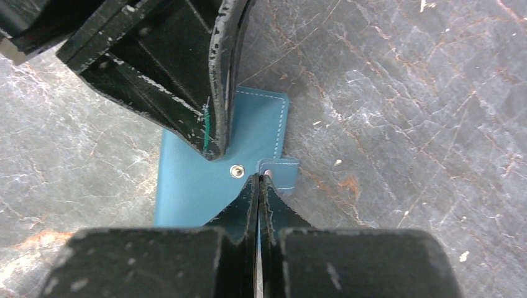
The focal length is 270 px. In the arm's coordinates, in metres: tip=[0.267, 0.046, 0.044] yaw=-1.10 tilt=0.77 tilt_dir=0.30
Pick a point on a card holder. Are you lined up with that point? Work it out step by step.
Card holder: pixel (186, 194)
Where the gripper would land, going straight down: (254, 172)
Offset right in the image ≈ -0.043 m
Offset up in the image ≈ -0.013 m
Image right, in the arm's axes = (cos(yaw), sin(yaw)) = (cos(-1.10), sin(-1.10)) = (0.454, -0.891)
Image up, in the arm's axes = (-sin(yaw), cos(yaw)) = (0.891, 0.454)
Move = offset right · image right + offset up · image up = -0.043 · (0.454, -0.891) + (-0.013) · (0.891, 0.454) = (-0.031, 0.032) m
New position = tip + move = (0.267, 0.046) + (-0.031, 0.032) = (0.236, 0.078) m
Distance to move = √((-0.031)² + 0.032²) = 0.045 m
Lined up (within 0.02 m)? 0.045 ≥ 0.02, so no
